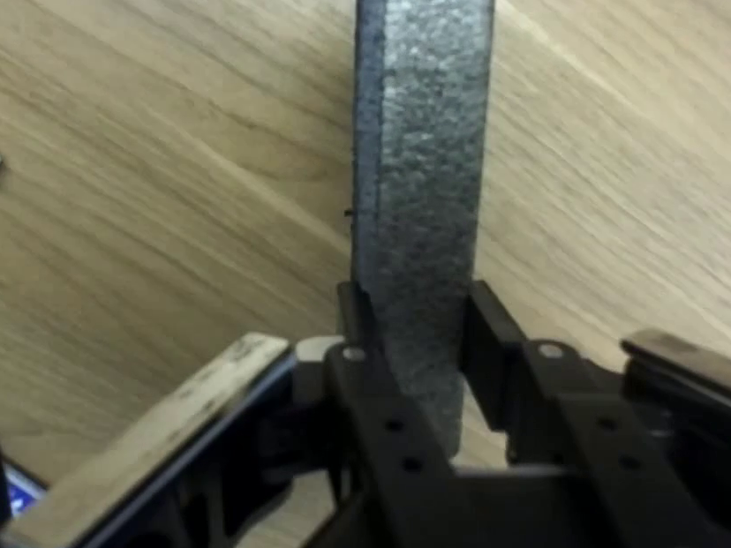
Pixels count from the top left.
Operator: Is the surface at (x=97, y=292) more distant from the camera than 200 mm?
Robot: Yes.
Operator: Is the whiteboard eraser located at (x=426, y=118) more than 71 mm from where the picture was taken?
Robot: Yes.
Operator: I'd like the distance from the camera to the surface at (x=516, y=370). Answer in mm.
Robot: 130 mm.
